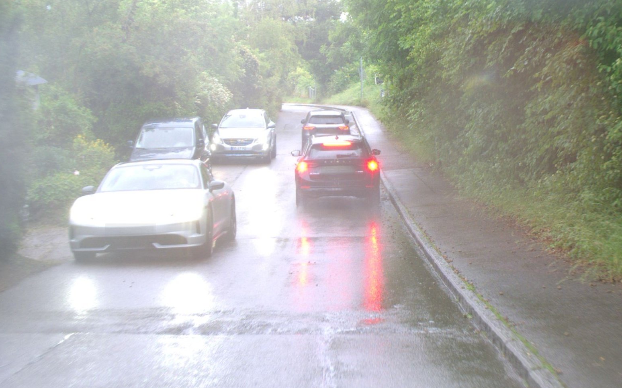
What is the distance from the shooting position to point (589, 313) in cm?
1183

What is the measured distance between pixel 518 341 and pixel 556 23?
7.76 meters

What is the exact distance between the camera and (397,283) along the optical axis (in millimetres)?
15991

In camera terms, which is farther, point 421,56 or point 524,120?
point 421,56

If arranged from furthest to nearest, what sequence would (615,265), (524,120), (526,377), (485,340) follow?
(524,120), (615,265), (485,340), (526,377)

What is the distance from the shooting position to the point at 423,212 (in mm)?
25622

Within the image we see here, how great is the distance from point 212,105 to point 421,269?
2914 cm

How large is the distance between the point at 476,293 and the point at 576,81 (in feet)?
20.8

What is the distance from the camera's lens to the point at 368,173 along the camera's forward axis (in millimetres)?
27292

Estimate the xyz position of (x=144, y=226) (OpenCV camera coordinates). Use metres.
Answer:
(-2.27, 0.44, 18.80)

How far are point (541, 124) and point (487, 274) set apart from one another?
641 centimetres

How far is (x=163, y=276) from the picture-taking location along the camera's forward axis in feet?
55.8

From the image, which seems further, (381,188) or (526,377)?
(381,188)

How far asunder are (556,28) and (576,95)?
187cm

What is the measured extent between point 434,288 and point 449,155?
840 inches

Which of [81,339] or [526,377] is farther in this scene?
[81,339]

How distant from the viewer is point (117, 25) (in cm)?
4011

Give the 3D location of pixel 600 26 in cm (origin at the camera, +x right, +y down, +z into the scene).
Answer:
(346, -198, 1633)

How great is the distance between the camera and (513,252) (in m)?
18.0

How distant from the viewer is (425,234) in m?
22.0

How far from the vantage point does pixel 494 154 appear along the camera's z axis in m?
26.1

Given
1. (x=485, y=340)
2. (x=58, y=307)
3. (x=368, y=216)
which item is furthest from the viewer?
(x=368, y=216)

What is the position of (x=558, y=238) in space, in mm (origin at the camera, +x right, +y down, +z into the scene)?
(3449, 618, 19163)
